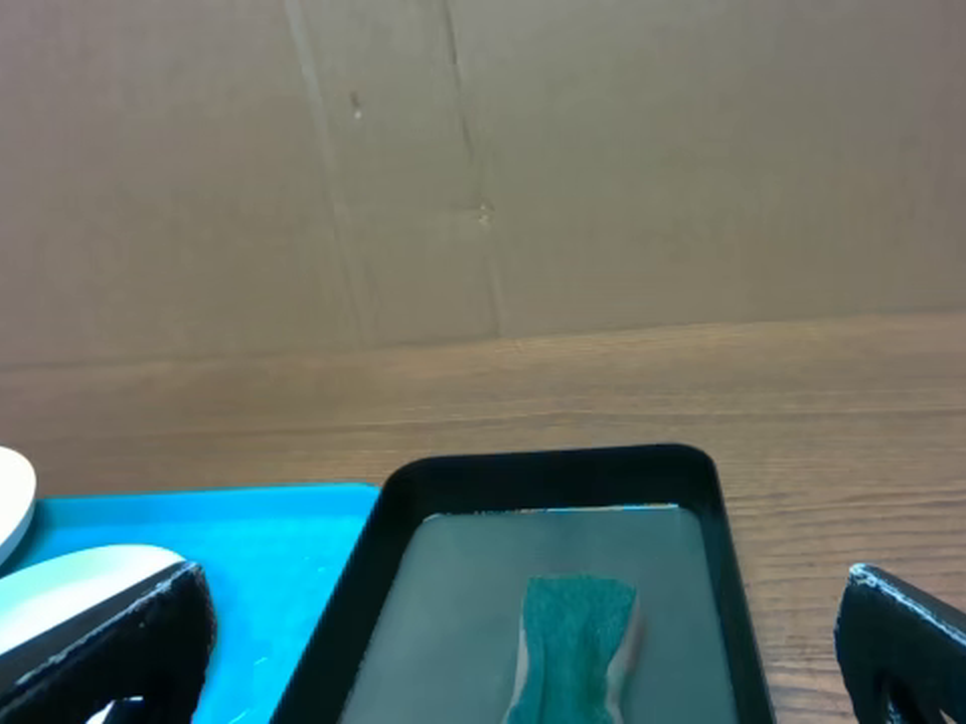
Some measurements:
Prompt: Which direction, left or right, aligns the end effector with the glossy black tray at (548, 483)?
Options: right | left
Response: right

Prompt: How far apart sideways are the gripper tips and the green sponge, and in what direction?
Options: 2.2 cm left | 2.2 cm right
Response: 2.2 cm right

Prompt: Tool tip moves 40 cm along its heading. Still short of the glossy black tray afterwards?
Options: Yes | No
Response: No

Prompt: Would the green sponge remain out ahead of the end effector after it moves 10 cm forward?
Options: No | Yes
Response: Yes

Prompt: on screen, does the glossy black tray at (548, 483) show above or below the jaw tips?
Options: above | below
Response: above

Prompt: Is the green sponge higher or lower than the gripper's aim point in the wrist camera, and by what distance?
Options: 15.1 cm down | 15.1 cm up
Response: 15.1 cm down

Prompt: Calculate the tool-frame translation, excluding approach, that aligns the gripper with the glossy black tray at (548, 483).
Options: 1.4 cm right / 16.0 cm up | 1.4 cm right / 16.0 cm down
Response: 1.4 cm right / 16.0 cm down

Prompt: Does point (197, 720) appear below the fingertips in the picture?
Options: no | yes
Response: yes

